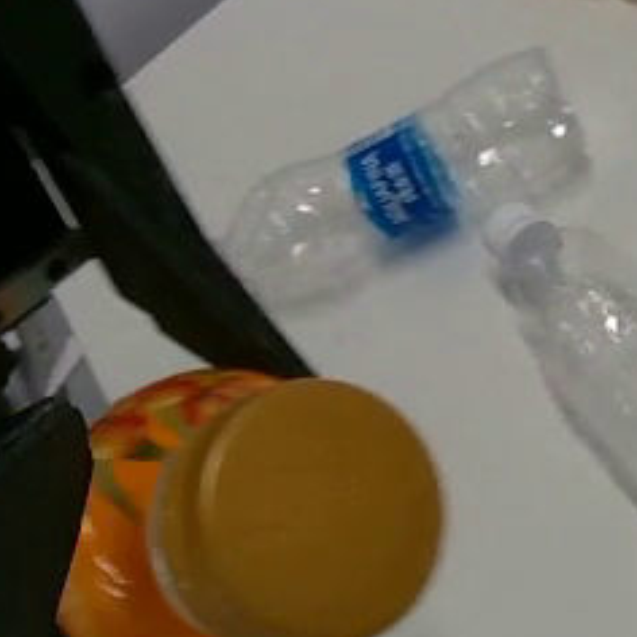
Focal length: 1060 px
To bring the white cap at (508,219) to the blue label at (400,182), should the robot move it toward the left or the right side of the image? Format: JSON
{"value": "left"}
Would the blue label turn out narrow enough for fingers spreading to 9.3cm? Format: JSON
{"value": true}
